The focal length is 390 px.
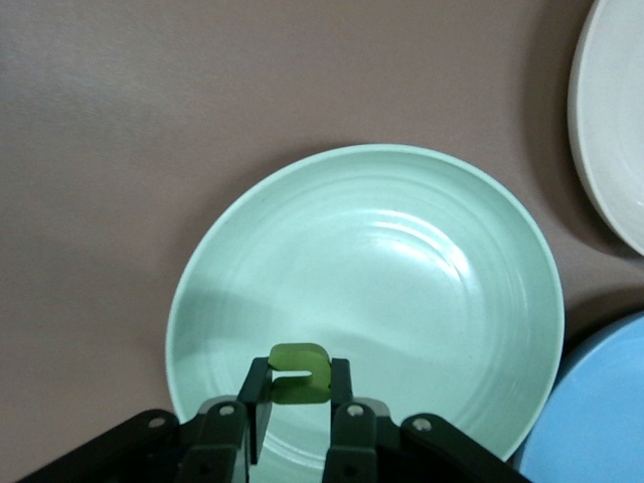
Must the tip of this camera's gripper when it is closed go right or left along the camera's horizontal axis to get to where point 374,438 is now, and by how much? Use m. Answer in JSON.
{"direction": "right", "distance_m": 0.024}

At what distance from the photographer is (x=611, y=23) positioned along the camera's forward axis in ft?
0.645

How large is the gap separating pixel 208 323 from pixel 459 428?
0.155 metres

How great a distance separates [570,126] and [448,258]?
0.092 meters

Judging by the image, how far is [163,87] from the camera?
0.184 meters

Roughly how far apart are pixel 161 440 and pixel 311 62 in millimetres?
172

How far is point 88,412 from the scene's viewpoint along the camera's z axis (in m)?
0.204

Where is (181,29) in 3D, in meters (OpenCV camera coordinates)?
(-0.067, -0.101, 0.181)

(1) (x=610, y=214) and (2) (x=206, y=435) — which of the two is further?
(1) (x=610, y=214)

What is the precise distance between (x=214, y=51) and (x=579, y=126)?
182 millimetres

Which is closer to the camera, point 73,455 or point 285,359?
point 73,455

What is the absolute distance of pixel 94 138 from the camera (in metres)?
0.183

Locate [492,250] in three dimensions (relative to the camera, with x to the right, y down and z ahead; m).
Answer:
(0.090, 0.002, 0.210)

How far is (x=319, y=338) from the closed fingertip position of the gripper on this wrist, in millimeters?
49

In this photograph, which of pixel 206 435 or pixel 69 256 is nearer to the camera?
pixel 206 435

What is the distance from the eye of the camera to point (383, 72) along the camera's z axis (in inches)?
7.81

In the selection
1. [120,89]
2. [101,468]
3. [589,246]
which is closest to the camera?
[101,468]

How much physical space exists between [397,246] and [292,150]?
0.245ft

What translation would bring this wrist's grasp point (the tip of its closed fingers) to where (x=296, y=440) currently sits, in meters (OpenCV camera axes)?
(-0.006, 0.045, 0.051)

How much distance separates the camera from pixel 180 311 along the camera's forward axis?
0.173 metres

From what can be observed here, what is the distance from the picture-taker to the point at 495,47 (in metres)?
0.205

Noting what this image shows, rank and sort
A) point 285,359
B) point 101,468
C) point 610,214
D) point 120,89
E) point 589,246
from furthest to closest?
point 589,246 → point 610,214 → point 120,89 → point 285,359 → point 101,468

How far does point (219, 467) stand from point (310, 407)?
13.5 centimetres

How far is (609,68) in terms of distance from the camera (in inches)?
8.03

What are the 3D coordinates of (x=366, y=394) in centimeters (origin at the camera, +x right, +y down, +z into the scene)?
(2.4, 8.5, 22.1)

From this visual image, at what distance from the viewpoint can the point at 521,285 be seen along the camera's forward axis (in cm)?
21.2

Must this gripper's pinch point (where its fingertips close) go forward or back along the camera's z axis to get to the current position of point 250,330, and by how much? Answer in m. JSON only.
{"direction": "forward", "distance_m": 0.038}
